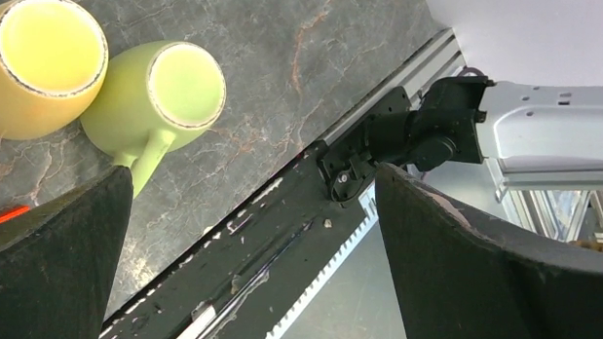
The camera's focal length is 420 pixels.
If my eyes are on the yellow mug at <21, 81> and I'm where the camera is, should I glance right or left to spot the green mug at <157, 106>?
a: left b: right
b
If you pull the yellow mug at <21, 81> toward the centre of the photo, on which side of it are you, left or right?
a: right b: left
a
